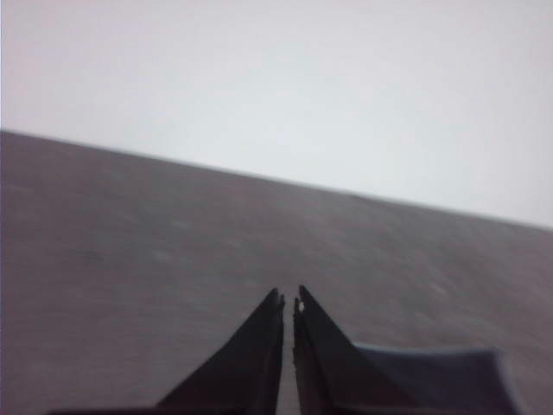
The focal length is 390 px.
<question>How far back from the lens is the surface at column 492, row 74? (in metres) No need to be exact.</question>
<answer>0.76 m</answer>
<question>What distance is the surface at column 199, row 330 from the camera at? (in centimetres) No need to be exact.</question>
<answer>43 cm</answer>
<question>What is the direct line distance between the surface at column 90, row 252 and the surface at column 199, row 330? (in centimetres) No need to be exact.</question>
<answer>17 cm</answer>
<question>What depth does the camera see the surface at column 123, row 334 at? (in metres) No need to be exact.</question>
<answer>0.40 m</answer>
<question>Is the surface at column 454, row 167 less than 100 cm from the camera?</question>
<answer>yes</answer>
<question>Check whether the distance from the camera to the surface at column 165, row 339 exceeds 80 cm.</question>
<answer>no</answer>
